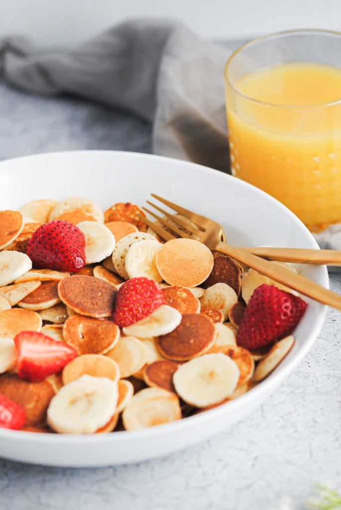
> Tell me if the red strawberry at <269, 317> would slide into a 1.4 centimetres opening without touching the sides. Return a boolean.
False
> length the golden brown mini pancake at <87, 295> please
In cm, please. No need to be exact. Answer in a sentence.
It's about 3 centimetres long.
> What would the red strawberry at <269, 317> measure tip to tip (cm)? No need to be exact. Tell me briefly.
close to 4 centimetres
